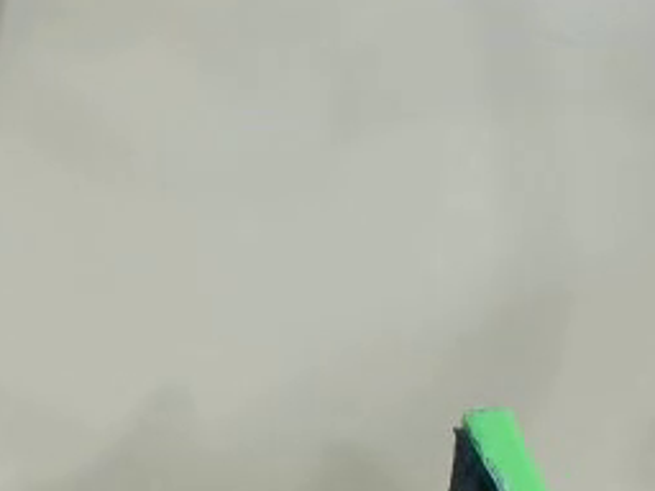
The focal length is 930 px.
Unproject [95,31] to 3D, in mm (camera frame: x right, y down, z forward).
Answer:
(-68, -64, 265)

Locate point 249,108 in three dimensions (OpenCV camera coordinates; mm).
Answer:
(-23, -40, 270)

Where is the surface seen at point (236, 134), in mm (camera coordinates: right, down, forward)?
(-26, -32, 268)

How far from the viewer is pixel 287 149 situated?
270 mm

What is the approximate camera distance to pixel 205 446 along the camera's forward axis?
10.13 inches

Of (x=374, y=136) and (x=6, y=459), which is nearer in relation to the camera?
(x=6, y=459)

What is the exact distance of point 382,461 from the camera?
0.264 meters

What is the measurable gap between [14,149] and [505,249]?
0.149 meters

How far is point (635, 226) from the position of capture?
284mm

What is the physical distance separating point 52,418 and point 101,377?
0.060 ft

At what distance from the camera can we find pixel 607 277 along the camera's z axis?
0.920ft

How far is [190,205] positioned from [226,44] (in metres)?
0.050

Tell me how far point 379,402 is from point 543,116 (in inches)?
3.98

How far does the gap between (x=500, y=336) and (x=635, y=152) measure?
0.245 ft

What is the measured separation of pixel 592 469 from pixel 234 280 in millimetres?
124

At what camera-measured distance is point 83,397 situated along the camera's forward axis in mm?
253

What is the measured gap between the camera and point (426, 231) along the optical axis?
27.3 cm

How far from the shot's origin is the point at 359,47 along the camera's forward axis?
0.277 m

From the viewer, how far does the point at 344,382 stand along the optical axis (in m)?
0.265
